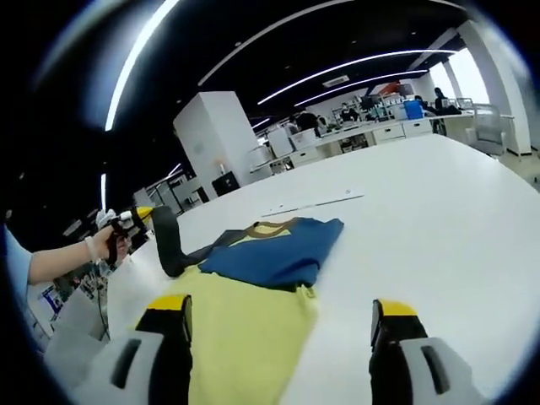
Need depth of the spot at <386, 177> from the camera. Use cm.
39
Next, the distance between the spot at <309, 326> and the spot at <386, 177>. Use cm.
40
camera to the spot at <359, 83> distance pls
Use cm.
447
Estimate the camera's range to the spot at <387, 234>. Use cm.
22
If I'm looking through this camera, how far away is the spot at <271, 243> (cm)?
34
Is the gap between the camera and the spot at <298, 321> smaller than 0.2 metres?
yes
